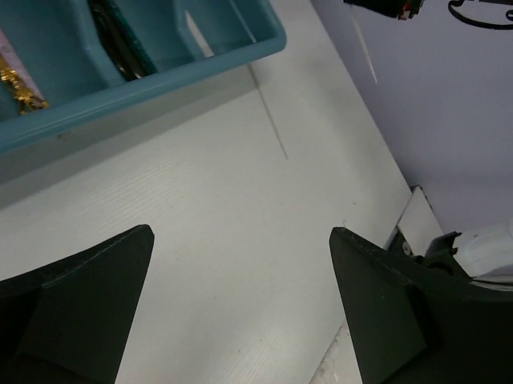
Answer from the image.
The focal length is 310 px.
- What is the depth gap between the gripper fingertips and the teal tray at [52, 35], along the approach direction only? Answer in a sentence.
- Counting only the direction the gripper points, the teal tray is ahead of the jaw tips by 235 millimetres.
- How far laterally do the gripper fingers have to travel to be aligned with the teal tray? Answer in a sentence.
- The side-to-side move that centers the gripper on the teal tray is 195 millimetres left.
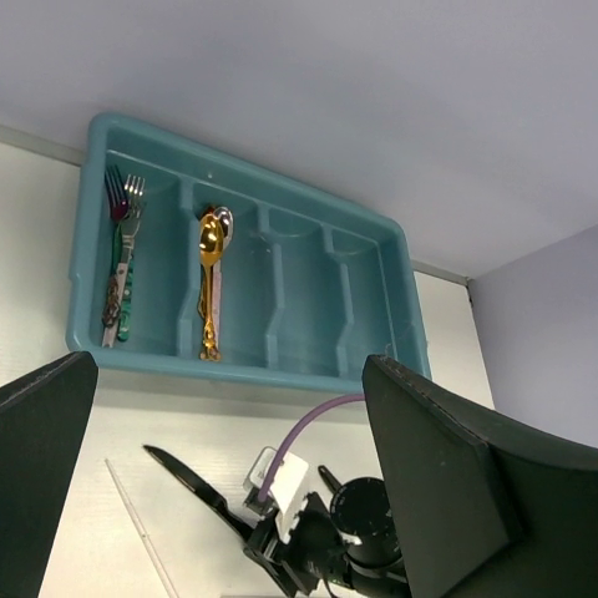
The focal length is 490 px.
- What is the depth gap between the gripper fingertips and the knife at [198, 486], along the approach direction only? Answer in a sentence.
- Counting only the direction the gripper points, the knife at [198, 486] is ahead of the jaw tips by 110 millimetres.
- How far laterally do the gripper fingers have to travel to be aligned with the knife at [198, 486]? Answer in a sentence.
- The side-to-side move that centers the gripper on the knife at [198, 486] is 51 millimetres left.
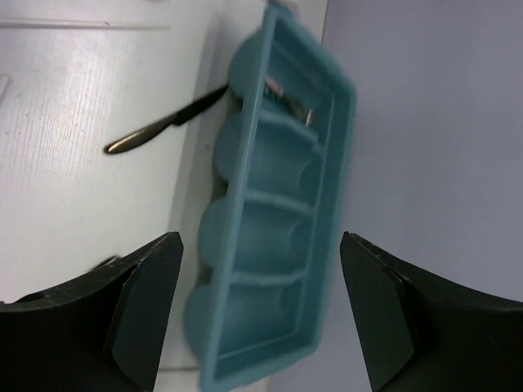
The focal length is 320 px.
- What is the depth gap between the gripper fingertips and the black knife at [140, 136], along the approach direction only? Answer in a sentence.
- Counting only the direction the gripper points, the black knife is ahead of the jaw tips by 219 millimetres.
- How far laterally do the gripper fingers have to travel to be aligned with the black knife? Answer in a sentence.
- The side-to-side move that centers the gripper on the black knife is 142 millimetres left.
